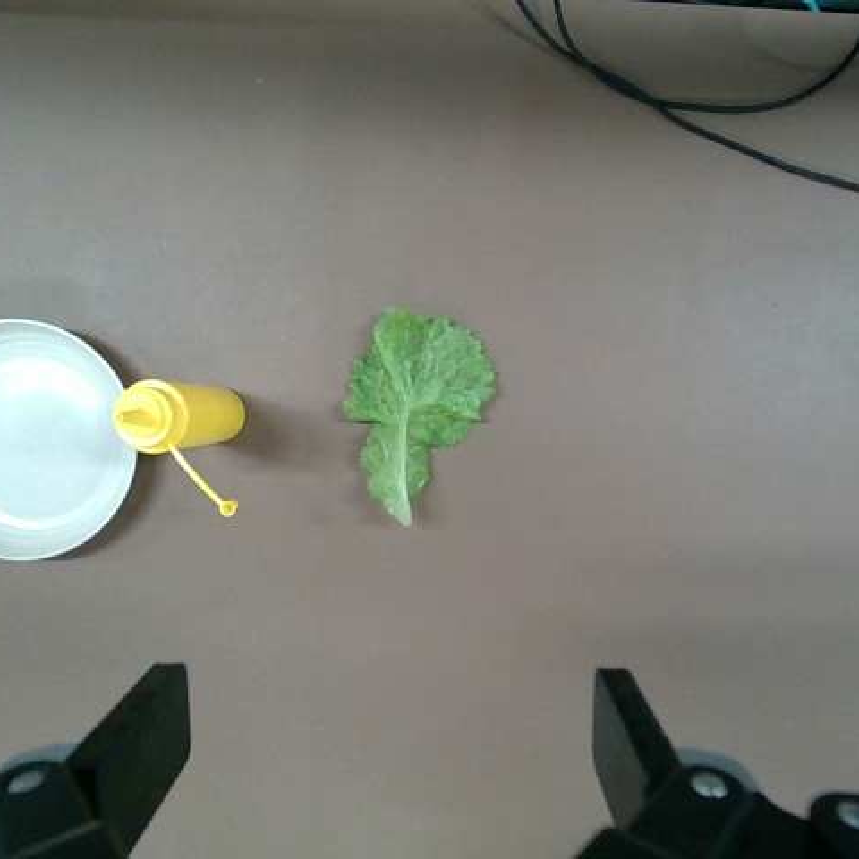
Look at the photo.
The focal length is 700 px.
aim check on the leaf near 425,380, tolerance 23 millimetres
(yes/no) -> no
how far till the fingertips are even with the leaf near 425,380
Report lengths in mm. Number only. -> 413
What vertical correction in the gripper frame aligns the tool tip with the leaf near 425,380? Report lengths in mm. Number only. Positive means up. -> 55
